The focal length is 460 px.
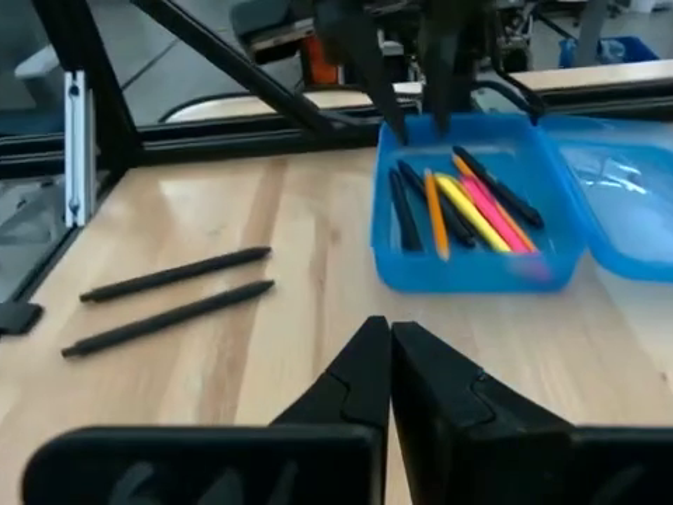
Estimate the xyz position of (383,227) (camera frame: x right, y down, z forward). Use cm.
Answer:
(3.6, -1.9, 35.3)

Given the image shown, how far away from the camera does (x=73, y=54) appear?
16.98 inches

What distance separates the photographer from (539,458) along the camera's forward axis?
0.040 meters

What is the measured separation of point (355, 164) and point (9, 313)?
31.7 cm

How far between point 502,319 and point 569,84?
1.309 feet

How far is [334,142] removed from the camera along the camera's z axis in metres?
0.486

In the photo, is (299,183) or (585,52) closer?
(299,183)

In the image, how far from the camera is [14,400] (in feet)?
0.910

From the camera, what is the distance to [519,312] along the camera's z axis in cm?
28.9

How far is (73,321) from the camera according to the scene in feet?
1.068

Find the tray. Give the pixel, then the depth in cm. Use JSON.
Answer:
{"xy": [473, 223], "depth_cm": 35.0}

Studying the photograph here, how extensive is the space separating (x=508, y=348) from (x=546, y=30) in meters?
3.652

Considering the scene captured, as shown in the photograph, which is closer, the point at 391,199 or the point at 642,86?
the point at 391,199

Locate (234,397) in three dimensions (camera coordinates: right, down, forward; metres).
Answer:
(-0.059, 0.084, 0.263)

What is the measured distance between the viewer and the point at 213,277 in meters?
0.348

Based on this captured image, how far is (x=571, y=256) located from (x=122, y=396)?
28.4 cm

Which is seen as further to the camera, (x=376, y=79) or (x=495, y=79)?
(x=495, y=79)

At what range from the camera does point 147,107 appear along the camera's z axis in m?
2.975
